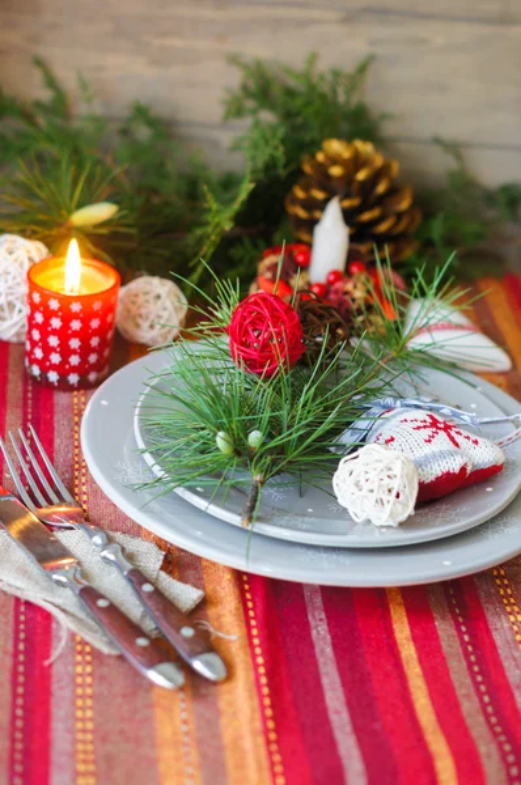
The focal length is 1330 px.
Is the evergreen sprig at pixel (274, 401) further back in the scene than the white pillar candle at pixel (329, 244)?
A) Yes
B) No

B

How far into the scene is the burning candle at pixel (71, 319), counting from the camera?
A) 43.7 cm
B) 23.0 cm
C) 12.1 cm
D) 83.1 cm

D

Please report the distance between the lens and the knitted heart ornament at pixel (437, 450).
A) 70.4 cm
B) 154.9 cm

A

In this picture, how far from the camera is the decorative twine ball at pixel (376, 486)?
A) 45.1 cm
B) 151.7 cm
C) 101.3 cm
D) 67.6 cm

D

